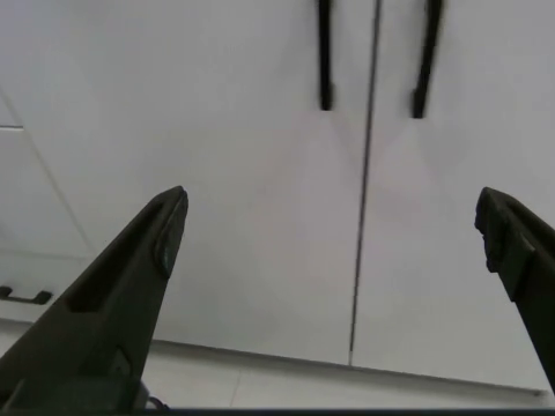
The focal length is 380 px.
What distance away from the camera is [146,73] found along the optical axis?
374 mm

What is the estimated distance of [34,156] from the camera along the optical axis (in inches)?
18.97

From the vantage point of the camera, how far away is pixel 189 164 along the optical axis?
0.435 metres

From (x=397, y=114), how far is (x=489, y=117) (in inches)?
3.28

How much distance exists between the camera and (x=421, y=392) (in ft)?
2.189

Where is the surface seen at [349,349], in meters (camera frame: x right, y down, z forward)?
(0.121, 0.237, 0.616)

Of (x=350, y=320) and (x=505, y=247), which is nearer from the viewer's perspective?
(x=505, y=247)

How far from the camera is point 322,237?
0.464 meters

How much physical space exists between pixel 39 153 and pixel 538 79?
0.540 meters

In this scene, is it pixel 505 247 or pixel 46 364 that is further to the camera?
pixel 505 247

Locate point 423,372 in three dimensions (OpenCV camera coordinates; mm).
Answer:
(249, 281, 616)

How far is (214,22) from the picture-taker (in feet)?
1.076

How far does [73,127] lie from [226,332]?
1.315 ft

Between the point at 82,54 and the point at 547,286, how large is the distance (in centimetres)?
42.2

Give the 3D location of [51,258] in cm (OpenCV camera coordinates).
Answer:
(-35.7, 8.0, 62.1)

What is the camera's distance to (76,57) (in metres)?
0.380

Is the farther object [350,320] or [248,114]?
[350,320]

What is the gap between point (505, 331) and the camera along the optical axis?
1.664 ft

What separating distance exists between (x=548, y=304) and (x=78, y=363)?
99 millimetres

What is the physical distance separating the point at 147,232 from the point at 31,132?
44.3cm

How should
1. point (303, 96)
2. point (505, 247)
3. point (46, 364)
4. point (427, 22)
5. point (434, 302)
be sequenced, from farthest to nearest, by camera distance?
point (434, 302), point (303, 96), point (427, 22), point (505, 247), point (46, 364)

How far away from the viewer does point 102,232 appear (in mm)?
551

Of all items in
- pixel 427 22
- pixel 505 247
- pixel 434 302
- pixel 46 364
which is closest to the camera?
pixel 46 364
